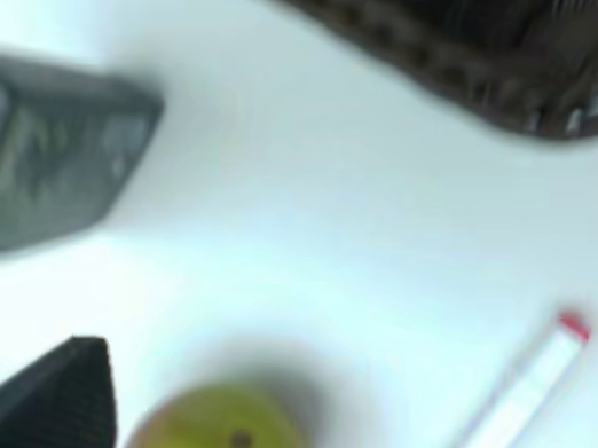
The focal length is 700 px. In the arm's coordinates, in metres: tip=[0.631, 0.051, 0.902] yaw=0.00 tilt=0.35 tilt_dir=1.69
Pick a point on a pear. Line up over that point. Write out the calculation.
Pear: pixel (218, 424)
Spot straight below the gripper: (379, 247)
Gap right in the image ≈ -0.055 m
Gap up in the image ≈ -0.056 m
Image right, in the arm's axes = (cos(yaw), sin(yaw)) = (cos(0.00), sin(0.00)) = (1.000, 0.000)
Image up, in the arm's axes = (-sin(yaw), cos(yaw)) = (0.000, 1.000)
Move = gap right × image right + gap up × image up = -0.055 × (1.000, 0.000) + (-0.056) × (0.000, 1.000) = (-0.055, -0.056) m
New position = tip + move = (0.631, 0.051) + (-0.055, -0.056) = (0.576, -0.005) m
Distance to move = √((-0.055)² + (-0.056)²) = 0.078 m
Lined up before moving (within 0.02 m)? 0.078 ≥ 0.02, so no
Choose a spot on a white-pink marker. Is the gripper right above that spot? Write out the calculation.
White-pink marker: pixel (485, 442)
Spot straight below the gripper: (379, 247)
Gap right in the image ≈ 0.041 m
Gap up in the image ≈ -0.074 m
Image right, in the arm's axes = (cos(yaw), sin(yaw)) = (cos(0.00), sin(0.00)) = (1.000, 0.000)
Image up, in the arm's axes = (-sin(yaw), cos(yaw)) = (0.000, 1.000)
Move = gap right × image right + gap up × image up = 0.041 × (1.000, 0.000) + (-0.074) × (0.000, 1.000) = (0.041, -0.074) m
New position = tip + move = (0.631, 0.051) + (0.041, -0.074) = (0.672, -0.023) m
Distance to move = √(0.041² + (-0.074)²) = 0.085 m
Lined up (within 0.02 m)? 0.085 ≥ 0.02, so no
